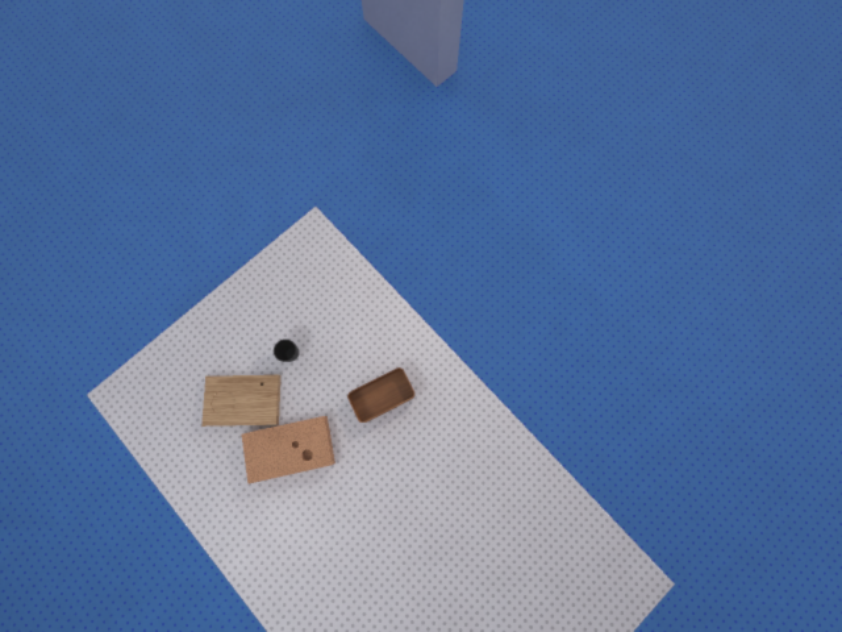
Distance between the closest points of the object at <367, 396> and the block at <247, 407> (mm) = 158 millimetres
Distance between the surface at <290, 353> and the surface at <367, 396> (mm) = 205 millimetres
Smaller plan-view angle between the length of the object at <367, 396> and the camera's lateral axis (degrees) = 27 deg
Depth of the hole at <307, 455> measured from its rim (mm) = 18 millimetres
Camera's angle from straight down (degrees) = 12 deg
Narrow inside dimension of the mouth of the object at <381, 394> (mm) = 69 millimetres
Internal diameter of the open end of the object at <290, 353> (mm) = 46 millimetres
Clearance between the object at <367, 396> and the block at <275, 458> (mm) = 62 millimetres
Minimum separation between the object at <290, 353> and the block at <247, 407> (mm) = 33 millimetres
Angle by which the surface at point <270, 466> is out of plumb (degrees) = 90 deg
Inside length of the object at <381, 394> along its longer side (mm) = 131 millimetres
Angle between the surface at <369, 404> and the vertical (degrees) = 90 deg
